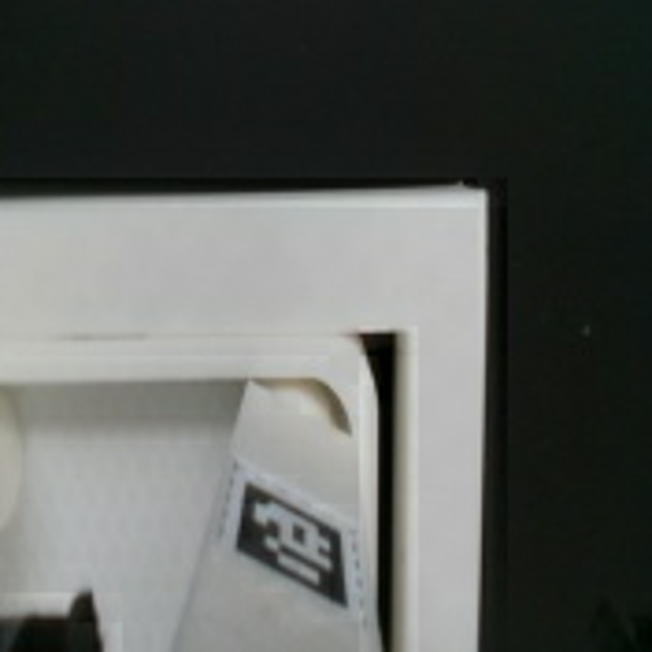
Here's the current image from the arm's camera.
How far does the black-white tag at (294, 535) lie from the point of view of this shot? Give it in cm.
roughly 11.1 cm
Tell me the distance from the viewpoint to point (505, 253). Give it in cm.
roughly 18.4 cm
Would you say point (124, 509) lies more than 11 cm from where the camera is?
yep
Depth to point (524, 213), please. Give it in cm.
roughly 18.3 cm
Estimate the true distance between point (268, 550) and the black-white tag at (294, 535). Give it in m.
roughly 0.008 m
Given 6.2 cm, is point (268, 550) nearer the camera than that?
nope
